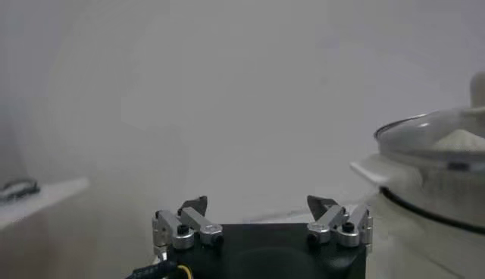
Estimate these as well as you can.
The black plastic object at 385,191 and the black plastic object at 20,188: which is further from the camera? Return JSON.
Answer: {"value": "black plastic object at 20,188"}
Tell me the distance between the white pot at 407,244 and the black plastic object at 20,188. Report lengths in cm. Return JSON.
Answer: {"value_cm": 65.7}
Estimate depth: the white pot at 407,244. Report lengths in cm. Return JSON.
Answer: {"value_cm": 29.0}
